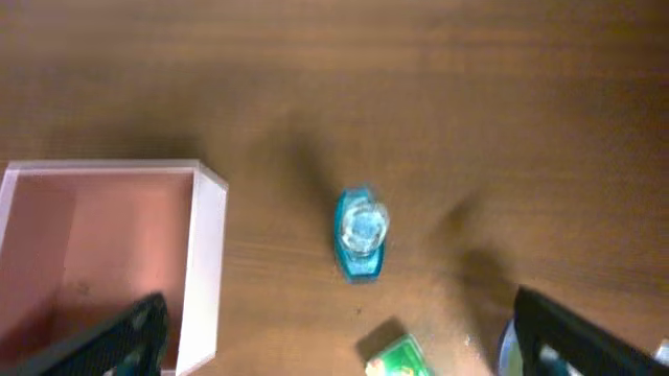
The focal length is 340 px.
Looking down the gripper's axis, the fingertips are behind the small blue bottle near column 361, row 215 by 12.8cm.
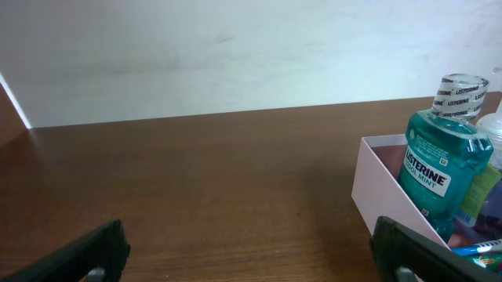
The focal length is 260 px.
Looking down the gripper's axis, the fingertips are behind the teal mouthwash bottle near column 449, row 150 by 12.1cm.
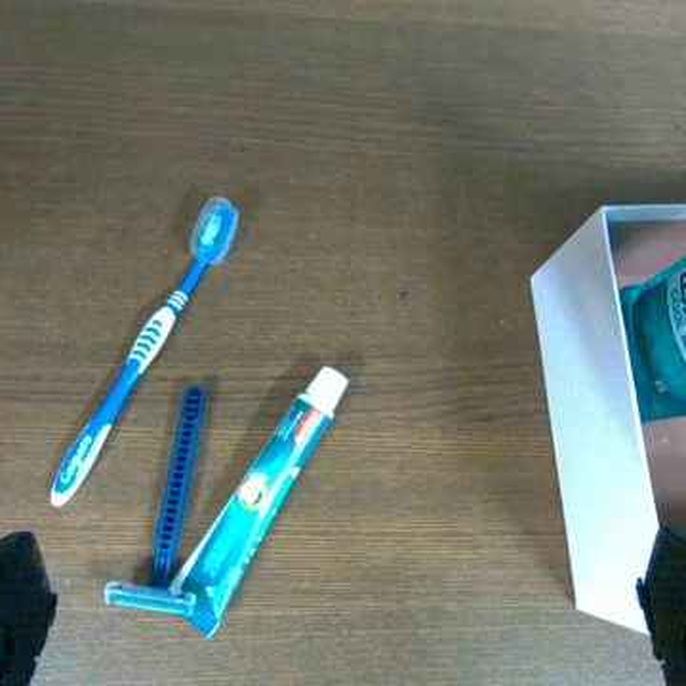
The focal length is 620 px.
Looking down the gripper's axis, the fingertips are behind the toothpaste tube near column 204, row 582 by 15.1cm.
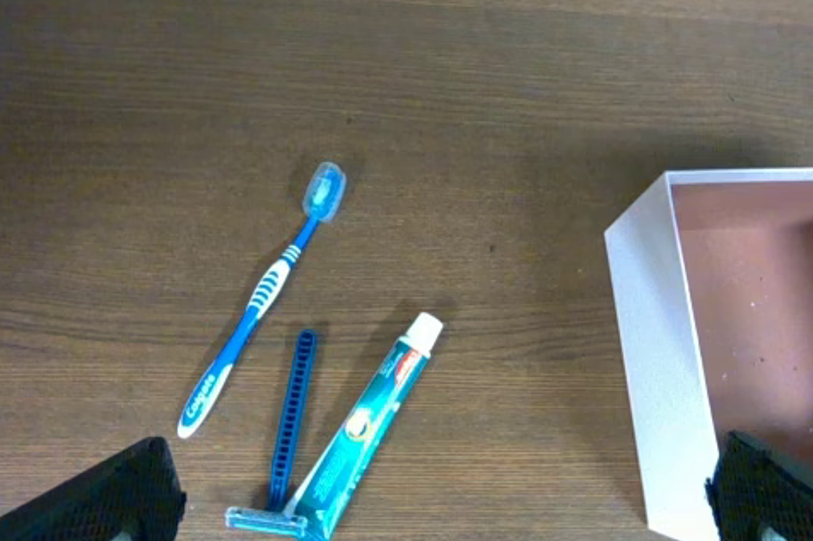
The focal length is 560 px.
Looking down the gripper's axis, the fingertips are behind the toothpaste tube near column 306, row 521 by 13.9cm.
